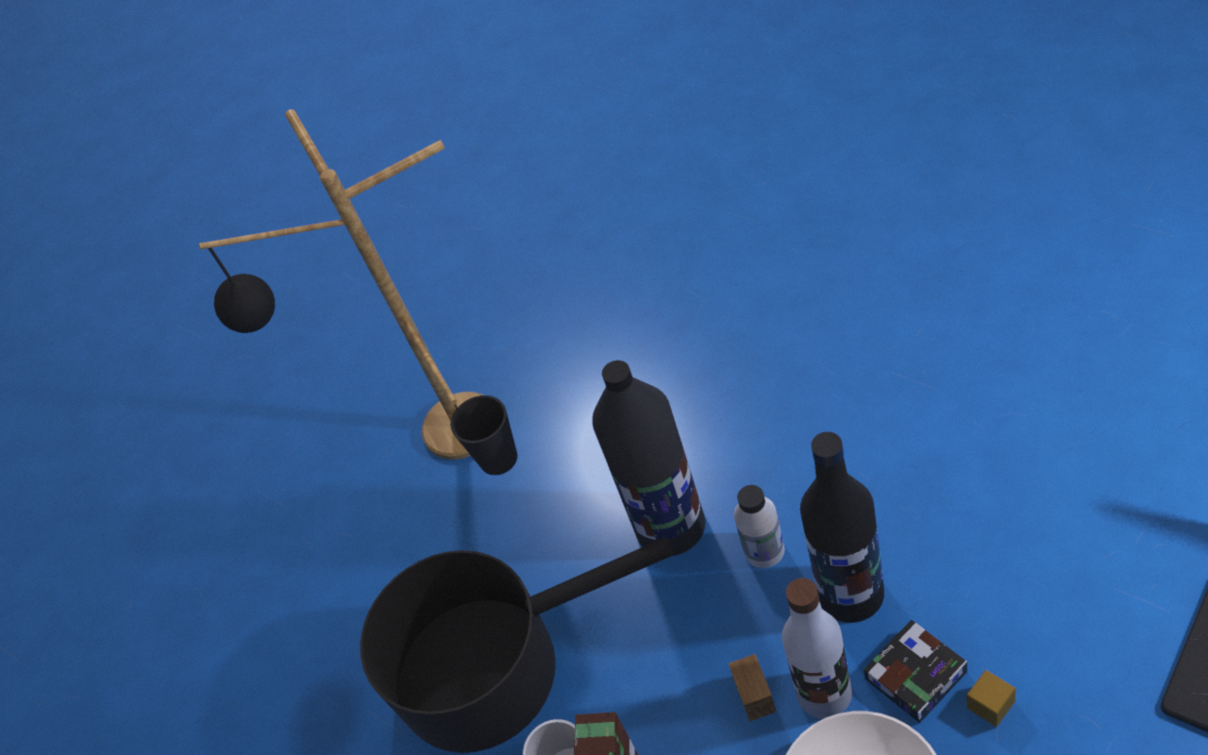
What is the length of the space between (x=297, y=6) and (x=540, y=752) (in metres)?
1.637

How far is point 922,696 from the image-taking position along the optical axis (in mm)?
1379

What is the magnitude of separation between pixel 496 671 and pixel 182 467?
0.604 metres

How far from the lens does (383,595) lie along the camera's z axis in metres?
1.508

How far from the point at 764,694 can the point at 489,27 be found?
1383 mm

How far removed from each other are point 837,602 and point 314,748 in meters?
0.630

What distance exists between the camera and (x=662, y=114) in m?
2.078

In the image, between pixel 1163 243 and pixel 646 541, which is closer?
pixel 646 541

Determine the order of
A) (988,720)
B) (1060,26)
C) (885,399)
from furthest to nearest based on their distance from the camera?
(1060,26)
(885,399)
(988,720)

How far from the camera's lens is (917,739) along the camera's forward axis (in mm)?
1344

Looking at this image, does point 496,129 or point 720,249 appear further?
point 496,129

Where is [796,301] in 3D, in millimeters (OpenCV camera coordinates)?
(262, -103, 1782)

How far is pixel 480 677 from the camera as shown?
1.536 meters

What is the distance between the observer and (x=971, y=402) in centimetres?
162.0

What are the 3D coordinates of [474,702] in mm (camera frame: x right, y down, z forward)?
(-138, 346, 1393)

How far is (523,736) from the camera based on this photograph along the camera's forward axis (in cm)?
148.2

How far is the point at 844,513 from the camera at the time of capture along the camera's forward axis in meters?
1.320

